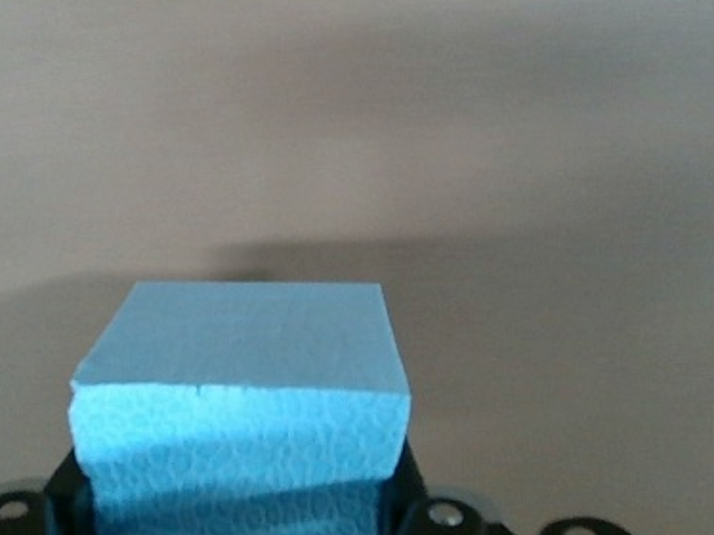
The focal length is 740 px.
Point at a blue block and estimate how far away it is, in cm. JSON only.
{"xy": [239, 407], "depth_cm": 11.8}
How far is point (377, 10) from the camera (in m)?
0.220
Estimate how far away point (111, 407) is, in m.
0.117
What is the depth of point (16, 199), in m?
0.221
